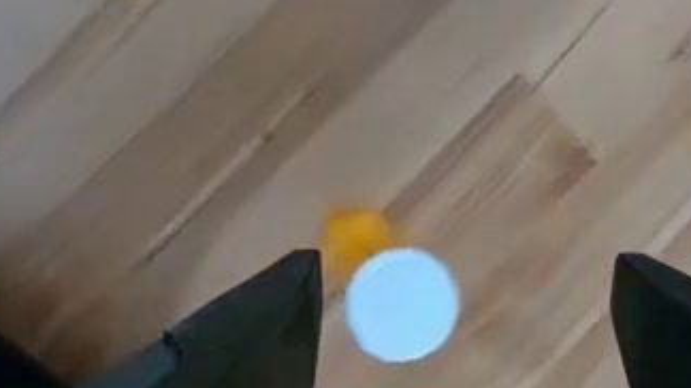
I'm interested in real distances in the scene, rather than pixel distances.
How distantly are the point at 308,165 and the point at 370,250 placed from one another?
36mm

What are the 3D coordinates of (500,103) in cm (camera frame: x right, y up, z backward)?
(5.3, 3.1, -22.9)

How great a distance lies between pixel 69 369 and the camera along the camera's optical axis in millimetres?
228

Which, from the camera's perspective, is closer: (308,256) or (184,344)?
(184,344)

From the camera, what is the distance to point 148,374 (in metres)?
0.069

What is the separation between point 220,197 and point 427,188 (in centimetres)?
6.7

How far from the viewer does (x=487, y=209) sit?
0.237 metres

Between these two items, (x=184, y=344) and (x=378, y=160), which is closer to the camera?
(x=184, y=344)

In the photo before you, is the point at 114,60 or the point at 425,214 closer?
the point at 114,60

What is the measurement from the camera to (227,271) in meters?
0.229

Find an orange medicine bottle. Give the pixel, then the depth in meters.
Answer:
[402,305], 0.180 meters

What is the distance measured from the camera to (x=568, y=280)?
24.9 centimetres

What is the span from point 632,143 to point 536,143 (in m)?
0.038

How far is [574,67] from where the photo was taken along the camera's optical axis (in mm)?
230

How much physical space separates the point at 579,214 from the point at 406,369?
83 millimetres

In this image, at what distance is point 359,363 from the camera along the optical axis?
0.244 metres

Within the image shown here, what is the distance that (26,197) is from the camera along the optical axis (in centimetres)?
21.5

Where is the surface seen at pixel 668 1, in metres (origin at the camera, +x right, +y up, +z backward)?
(0.113, 0.068, -0.229)
